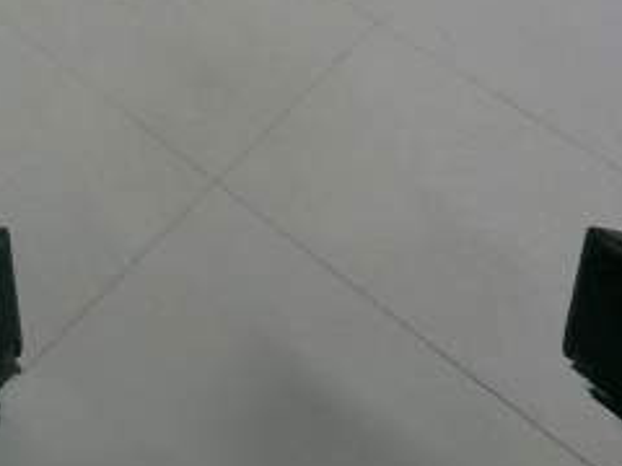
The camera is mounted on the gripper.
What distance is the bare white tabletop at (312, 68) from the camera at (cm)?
19.7
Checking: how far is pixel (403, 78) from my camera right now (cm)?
20.2
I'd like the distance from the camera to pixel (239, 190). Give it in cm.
17.1
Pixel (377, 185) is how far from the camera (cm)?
18.1
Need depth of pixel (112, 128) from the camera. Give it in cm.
17.2
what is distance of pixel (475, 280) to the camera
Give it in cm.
17.3
